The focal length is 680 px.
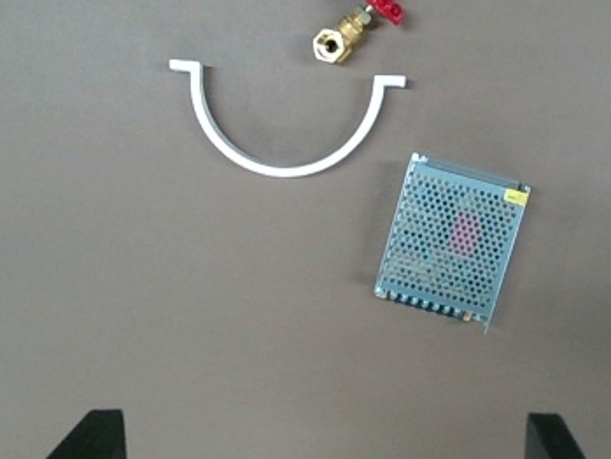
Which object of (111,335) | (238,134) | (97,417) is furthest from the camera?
(111,335)

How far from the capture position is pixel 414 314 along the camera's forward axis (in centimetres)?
60.8

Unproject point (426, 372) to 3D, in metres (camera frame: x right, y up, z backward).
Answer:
(0.111, -0.129, -0.616)

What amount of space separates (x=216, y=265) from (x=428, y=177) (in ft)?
0.681

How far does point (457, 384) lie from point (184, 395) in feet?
0.825

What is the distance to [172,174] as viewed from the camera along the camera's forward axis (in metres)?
0.612

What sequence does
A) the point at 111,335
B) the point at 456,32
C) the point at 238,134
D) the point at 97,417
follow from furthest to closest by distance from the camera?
1. the point at 111,335
2. the point at 238,134
3. the point at 456,32
4. the point at 97,417

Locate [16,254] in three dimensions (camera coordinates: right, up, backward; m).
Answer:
(-0.260, -0.022, -0.642)

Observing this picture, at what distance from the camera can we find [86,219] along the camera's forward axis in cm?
62.9

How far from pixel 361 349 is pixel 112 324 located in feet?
0.749

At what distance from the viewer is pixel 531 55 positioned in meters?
0.556

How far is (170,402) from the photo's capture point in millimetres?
650

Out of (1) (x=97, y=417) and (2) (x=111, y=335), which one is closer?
(1) (x=97, y=417)

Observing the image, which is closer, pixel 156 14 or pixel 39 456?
pixel 156 14

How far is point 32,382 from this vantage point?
663 millimetres

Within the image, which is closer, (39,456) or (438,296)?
(438,296)

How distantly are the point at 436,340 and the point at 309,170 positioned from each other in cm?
19.2

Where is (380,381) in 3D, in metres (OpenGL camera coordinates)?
(0.070, -0.138, -0.623)

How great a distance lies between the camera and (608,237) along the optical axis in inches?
22.64

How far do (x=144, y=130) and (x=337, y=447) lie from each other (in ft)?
1.106

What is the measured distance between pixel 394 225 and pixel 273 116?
14.2 centimetres

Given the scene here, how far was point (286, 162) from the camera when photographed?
0.598 metres

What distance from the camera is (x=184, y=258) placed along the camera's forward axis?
624 millimetres
